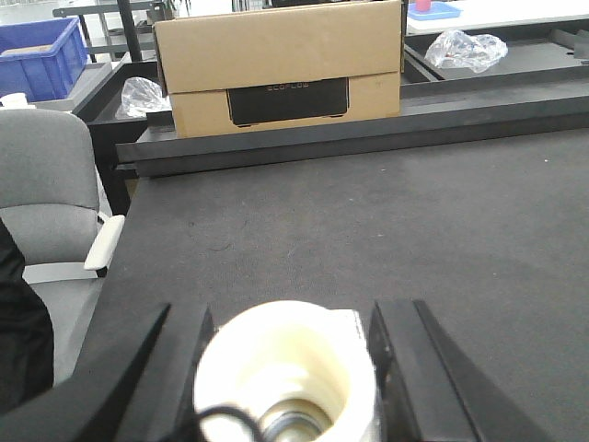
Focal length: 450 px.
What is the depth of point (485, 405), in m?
0.07
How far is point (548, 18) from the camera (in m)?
2.01
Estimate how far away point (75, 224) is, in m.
1.15
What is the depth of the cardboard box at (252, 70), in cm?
87.5
